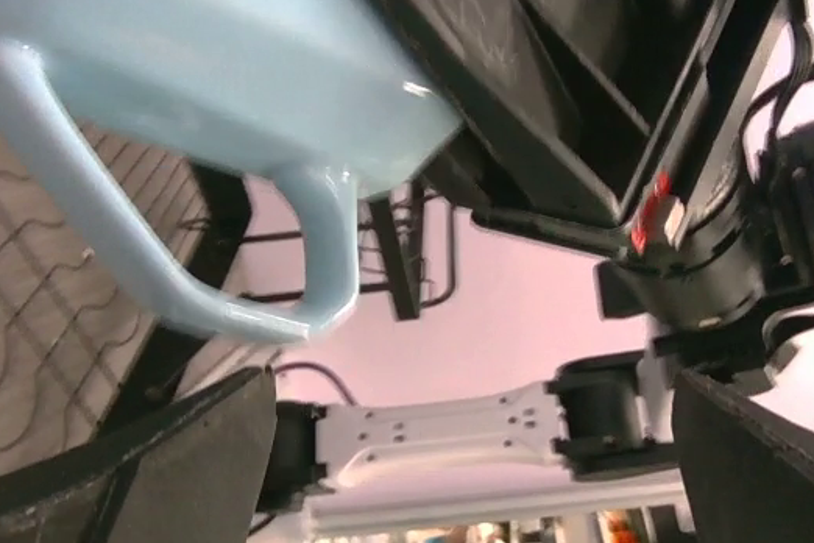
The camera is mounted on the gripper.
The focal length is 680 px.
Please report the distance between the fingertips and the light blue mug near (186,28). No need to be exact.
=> 3 inches.
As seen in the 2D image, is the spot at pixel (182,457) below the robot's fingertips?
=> Yes.
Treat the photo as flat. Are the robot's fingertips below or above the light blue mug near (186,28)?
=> Below.
